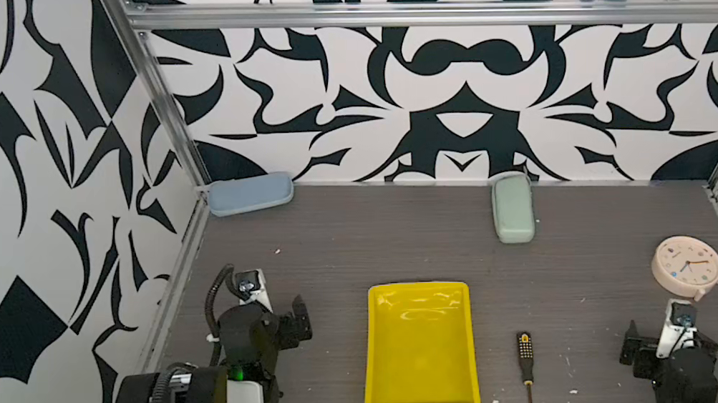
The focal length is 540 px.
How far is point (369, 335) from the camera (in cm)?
91.2
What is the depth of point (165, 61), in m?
1.032
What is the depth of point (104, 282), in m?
0.927
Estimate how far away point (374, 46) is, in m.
1.023
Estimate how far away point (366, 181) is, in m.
1.277
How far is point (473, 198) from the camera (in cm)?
120.8
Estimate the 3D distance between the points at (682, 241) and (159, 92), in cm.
107.7
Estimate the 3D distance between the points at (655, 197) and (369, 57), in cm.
71.0
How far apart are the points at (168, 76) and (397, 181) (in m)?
0.515
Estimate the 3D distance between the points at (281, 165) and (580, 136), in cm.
67.2
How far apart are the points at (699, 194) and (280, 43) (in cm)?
95.8
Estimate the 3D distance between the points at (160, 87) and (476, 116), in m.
0.627
